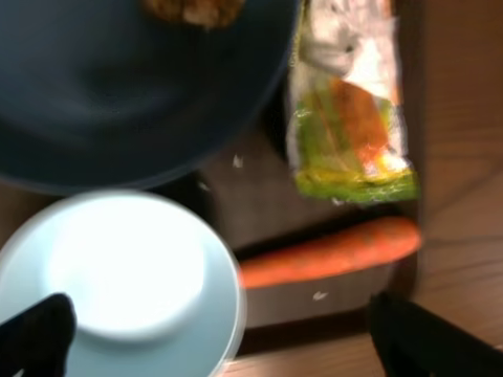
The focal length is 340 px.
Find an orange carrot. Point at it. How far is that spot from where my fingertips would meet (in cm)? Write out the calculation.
Where the fingertips would meet: at (219, 310), depth ≈ 9.5 cm
Orange carrot: at (377, 242), depth ≈ 21.4 cm
Forward = object depth − fingertip depth = 21.4 − 9.5 = 11.9 cm
Right of the fingertips ≈ 9.8 cm
Down from the fingertips ≈ 0.0 cm
Straight-line distance = √(forward² + right² + down²) = √(11.9² + 9.8² + 0.0²) = 15.4 cm
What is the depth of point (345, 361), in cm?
24.9
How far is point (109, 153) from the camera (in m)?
0.182
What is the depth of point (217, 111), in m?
0.182
